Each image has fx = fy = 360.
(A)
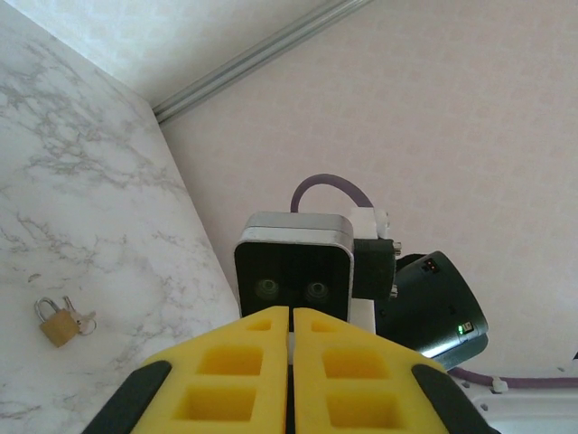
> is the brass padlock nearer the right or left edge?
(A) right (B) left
(B)
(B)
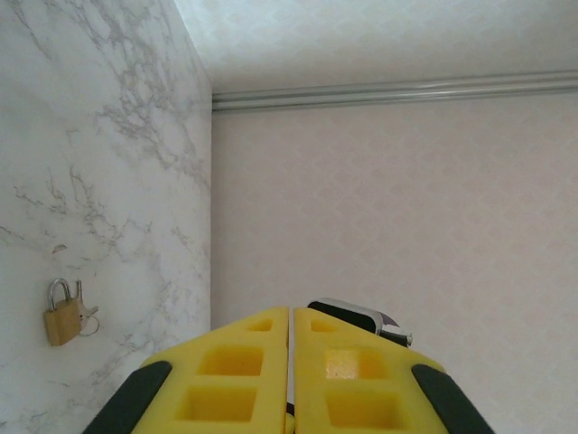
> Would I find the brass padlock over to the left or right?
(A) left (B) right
(A)
